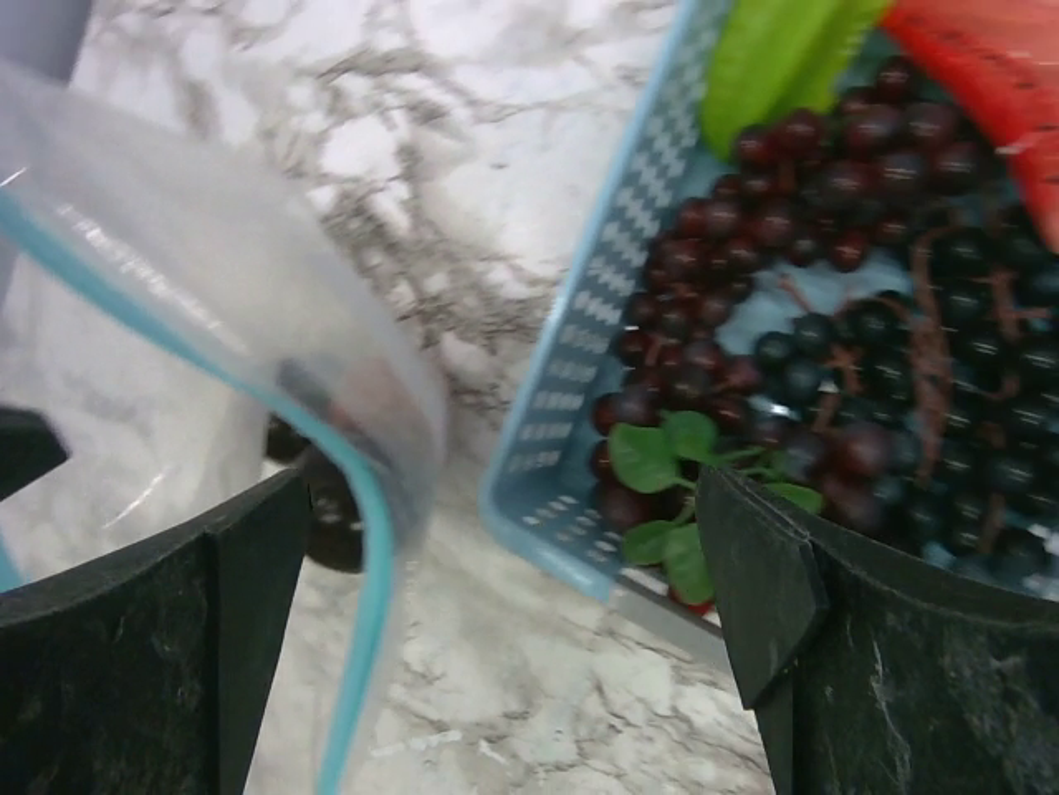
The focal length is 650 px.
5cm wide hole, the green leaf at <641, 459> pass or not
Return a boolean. true
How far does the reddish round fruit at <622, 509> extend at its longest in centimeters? 2.4cm
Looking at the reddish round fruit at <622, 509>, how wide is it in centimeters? 1.7cm
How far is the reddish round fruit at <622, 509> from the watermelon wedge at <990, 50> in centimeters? 21.9cm
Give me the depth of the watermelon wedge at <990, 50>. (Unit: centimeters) 23.8cm
